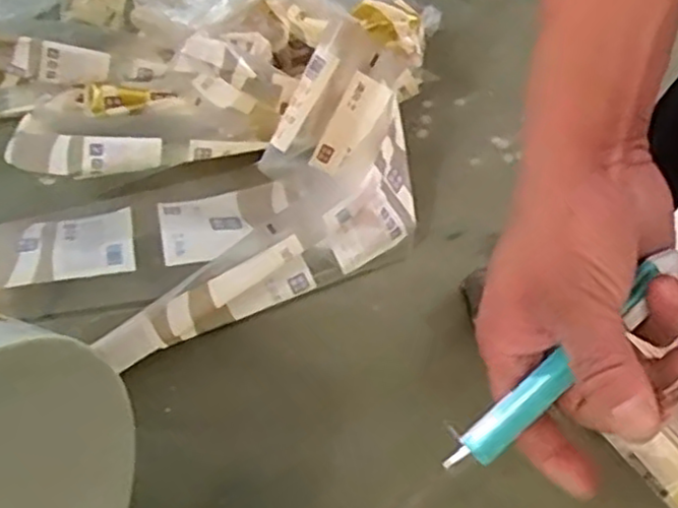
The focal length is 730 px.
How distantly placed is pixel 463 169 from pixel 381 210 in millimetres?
163

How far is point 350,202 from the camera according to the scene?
2.401ft

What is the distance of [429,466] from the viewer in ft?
2.28

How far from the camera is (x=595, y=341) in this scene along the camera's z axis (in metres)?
0.29

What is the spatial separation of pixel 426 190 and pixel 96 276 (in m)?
0.38

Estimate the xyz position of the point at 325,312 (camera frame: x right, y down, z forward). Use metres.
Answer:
(-0.014, 0.063, 0.786)

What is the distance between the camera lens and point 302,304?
782mm

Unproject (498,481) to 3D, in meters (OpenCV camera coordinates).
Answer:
(0.146, 0.208, 0.673)

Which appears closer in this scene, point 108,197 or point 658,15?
point 658,15

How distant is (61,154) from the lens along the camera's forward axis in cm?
78.0

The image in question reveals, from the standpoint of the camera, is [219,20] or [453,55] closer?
[219,20]

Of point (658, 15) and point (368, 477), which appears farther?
point (368, 477)

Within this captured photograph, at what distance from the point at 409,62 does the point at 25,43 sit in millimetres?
459

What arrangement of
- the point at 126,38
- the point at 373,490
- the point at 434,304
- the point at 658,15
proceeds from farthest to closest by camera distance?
the point at 126,38
the point at 434,304
the point at 373,490
the point at 658,15

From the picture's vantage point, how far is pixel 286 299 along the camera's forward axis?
77.6 centimetres

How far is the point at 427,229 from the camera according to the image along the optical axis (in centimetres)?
83.2

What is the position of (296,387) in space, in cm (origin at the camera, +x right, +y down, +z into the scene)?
(-4.3, 13.6, 74.4)

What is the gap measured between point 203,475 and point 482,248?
1.282 ft

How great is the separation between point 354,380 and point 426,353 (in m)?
0.08

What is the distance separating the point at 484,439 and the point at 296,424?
428 mm

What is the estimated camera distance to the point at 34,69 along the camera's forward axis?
0.90m

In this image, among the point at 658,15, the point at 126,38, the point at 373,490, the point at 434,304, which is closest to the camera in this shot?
the point at 658,15

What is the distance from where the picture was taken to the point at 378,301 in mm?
799
